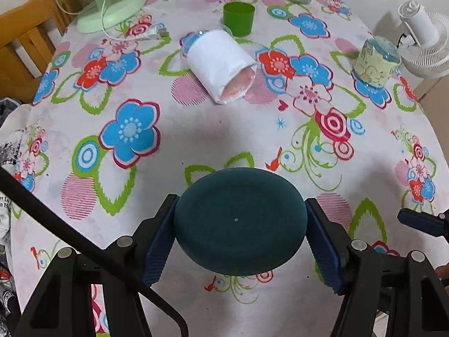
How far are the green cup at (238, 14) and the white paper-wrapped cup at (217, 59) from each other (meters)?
Close to 0.13 m.

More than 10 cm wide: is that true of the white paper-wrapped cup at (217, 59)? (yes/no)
no

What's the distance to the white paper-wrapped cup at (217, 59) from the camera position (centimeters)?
Roughly 23 cm from the viewpoint.

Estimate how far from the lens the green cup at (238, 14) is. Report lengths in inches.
Estimated at 12 in.

